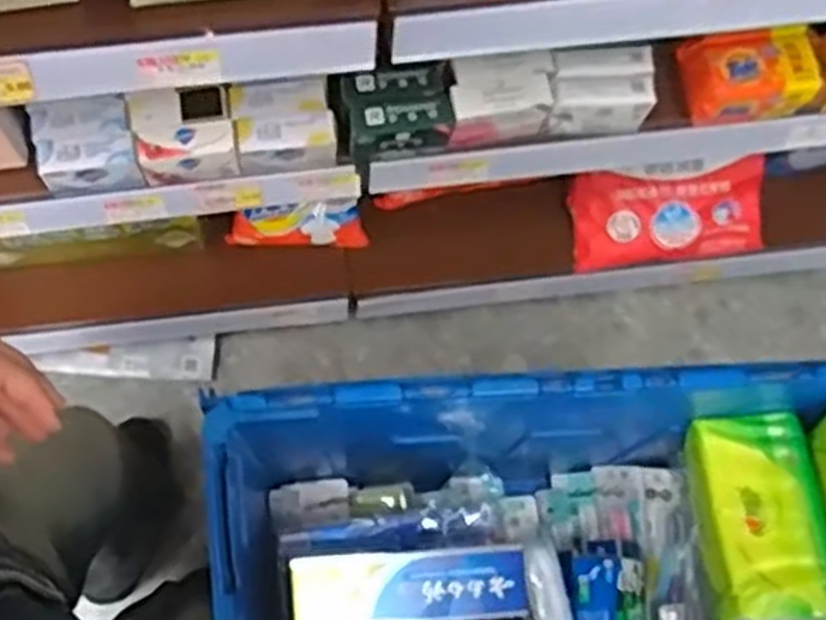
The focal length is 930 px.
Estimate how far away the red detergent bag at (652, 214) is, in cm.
126.1
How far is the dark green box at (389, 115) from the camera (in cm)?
95.3
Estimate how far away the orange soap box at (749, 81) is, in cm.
93.7
